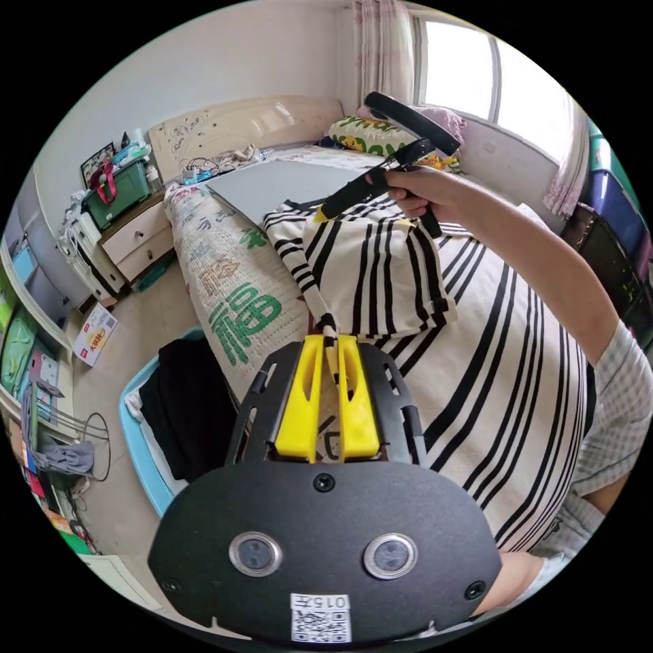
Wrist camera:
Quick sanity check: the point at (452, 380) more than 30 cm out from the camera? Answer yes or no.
No

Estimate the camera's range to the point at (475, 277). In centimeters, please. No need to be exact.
34

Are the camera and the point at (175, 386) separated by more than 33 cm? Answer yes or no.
Yes

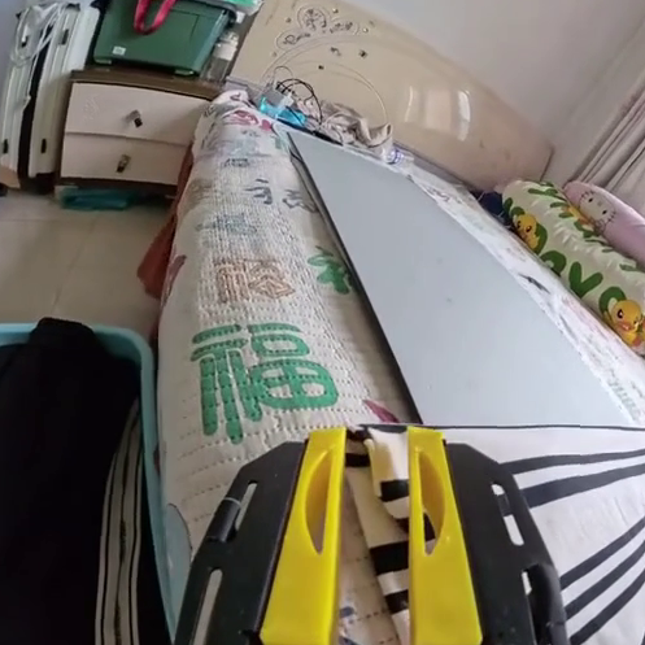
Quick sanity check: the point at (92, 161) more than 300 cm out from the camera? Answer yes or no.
No

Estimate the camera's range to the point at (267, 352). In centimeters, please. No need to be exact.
37

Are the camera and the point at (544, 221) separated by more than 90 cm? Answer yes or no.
Yes

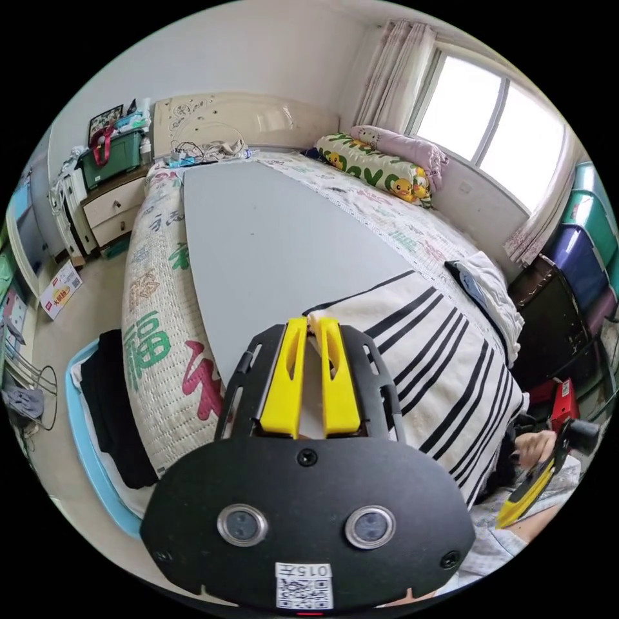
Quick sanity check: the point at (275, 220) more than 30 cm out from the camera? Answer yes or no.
Yes

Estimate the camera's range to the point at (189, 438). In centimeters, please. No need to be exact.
22

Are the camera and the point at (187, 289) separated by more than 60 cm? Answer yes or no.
No

